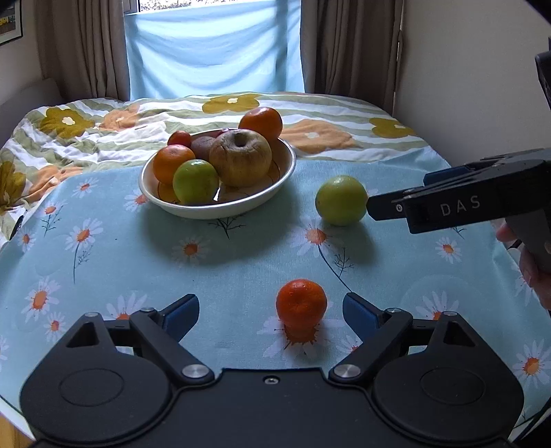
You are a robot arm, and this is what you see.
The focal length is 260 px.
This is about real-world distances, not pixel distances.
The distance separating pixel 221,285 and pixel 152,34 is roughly 1707 mm.
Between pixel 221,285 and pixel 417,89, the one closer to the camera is pixel 221,285.
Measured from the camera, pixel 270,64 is 1321 mm away.
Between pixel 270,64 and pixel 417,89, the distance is 878 mm.
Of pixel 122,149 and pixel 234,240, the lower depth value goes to pixel 234,240.
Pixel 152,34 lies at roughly 1076 mm from the camera.
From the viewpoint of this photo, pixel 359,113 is 1025 mm away.
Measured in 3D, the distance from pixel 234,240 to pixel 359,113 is 1050 mm.
